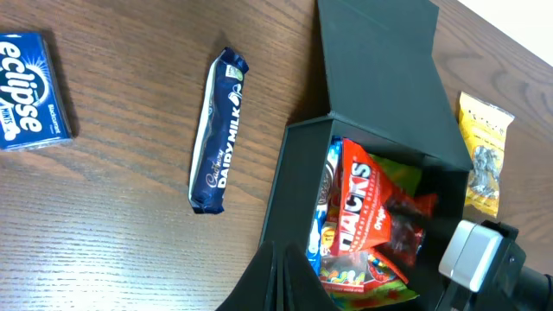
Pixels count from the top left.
Question: What is the depth value of the blue Cadbury Dairy Milk bar at pixel (218, 128)?
[A] 24.7 centimetres [B] 54.4 centimetres
Answer: [A]

Question: how long the blue Cadbury Dairy Milk bar at pixel (218, 128) in real life
[A] 14.7 centimetres [B] 8.2 centimetres
Answer: [A]

